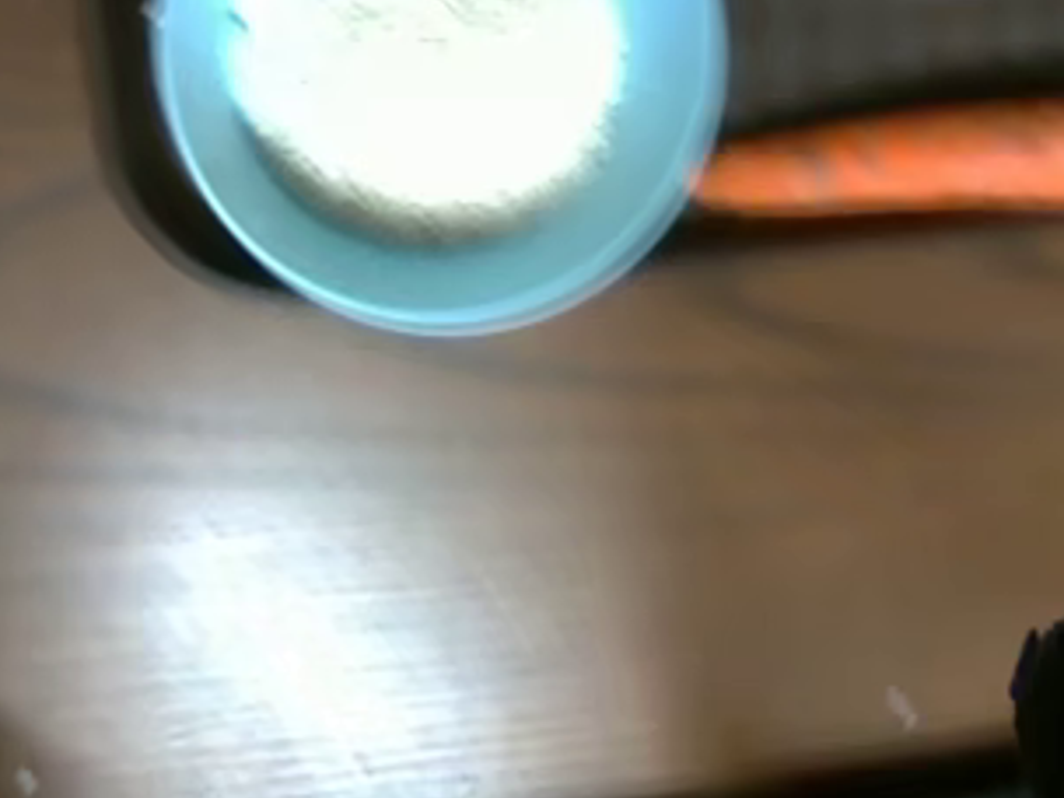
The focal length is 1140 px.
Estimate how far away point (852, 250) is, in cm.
31.5
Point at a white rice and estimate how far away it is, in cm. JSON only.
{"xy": [428, 47], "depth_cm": 27.5}
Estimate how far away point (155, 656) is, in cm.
29.8
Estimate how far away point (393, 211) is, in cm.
27.9
